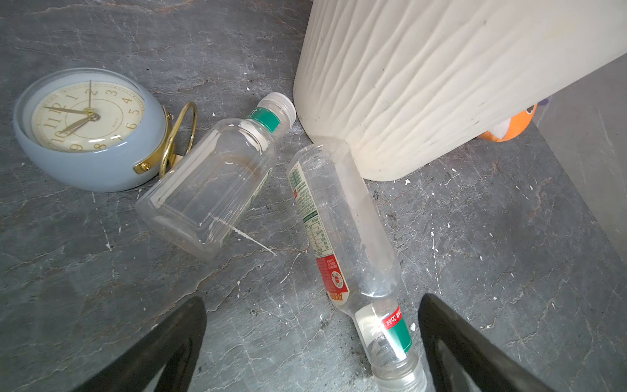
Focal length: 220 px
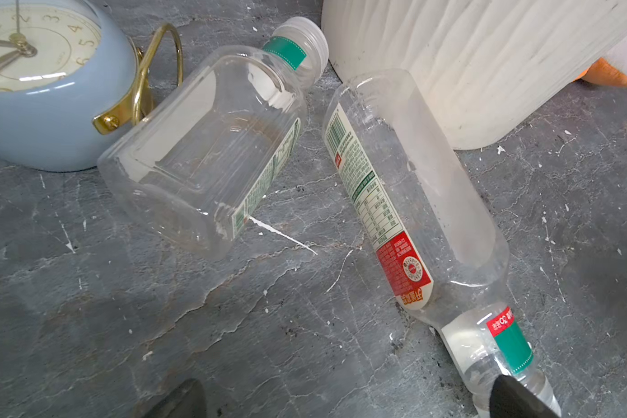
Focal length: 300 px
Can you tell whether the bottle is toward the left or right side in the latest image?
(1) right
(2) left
1
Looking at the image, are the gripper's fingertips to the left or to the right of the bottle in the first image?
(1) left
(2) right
2
